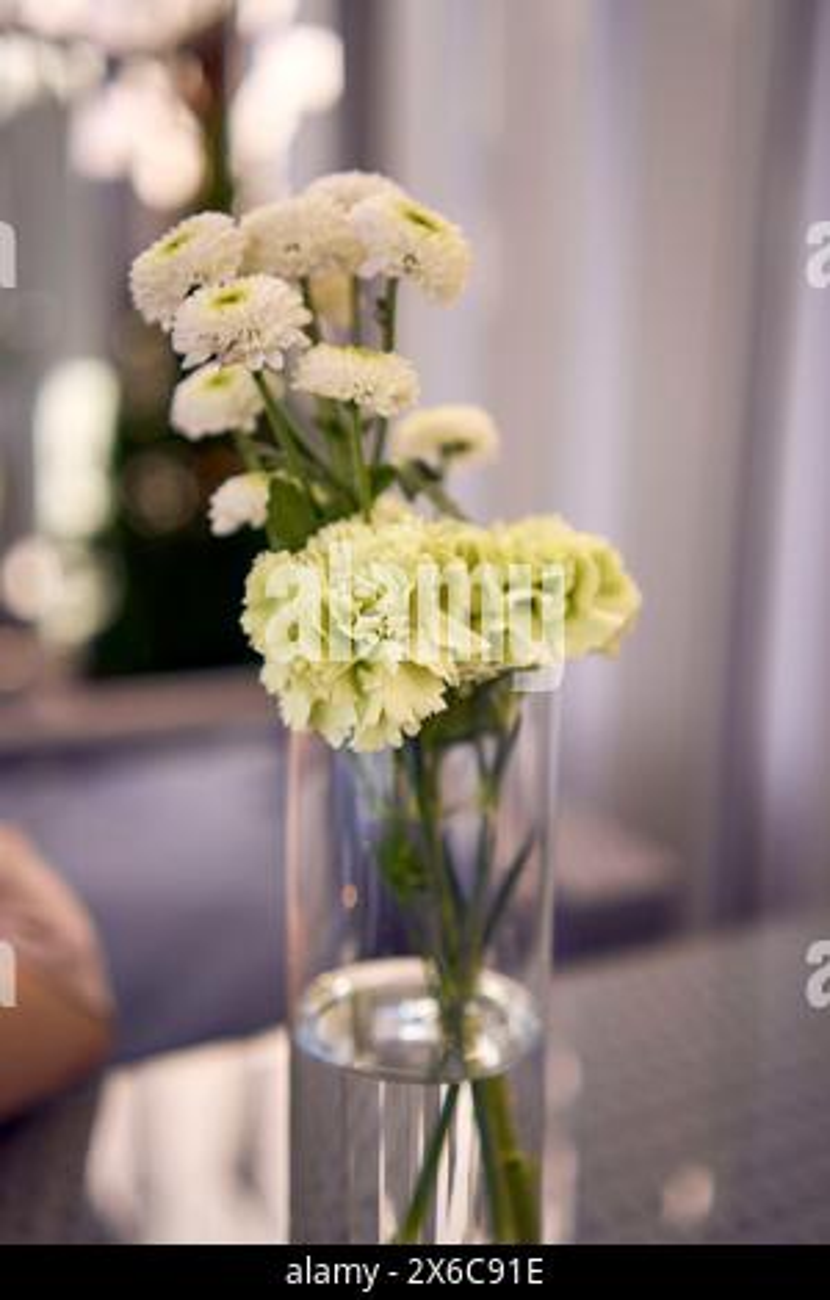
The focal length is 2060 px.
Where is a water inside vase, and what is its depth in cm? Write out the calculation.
Location: (413, 1024)
Endpoints: (297, 1016), (538, 1033)
Apparent span = √((538 − 297)² + (1033 − 1016)²) = 242 px
Physical span ≈ 7.0 cm
Distance from the camera = focal length × physical span / apparent span = 2060 × 7.0 / 242 = 59.6 cm
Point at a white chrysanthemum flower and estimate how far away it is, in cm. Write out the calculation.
Location: (242, 325)
Endpoints: (172, 333), (308, 316)
Apparent span = √((308 − 172)² + (333 − 316)²) = 137 px
Physical span ≈ 3.5 cm
Distance from the camera = focal length × physical span / apparent span = 2060 × 3.5 / 137 = 52.6 cm
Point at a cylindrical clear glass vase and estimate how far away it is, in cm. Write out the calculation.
Location: (419, 983)
Endpoints: (402, 1237), (435, 728)
Apparent span = √((435 − 402)² + (1237 − 728)²) = 510 px
Physical span ≈ 14.7 cm
Distance from the camera = focal length × physical span / apparent span = 2060 × 14.7 / 510 = 59.4 cm
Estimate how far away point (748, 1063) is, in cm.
78.6
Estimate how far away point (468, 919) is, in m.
0.596
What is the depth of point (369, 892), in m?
0.591
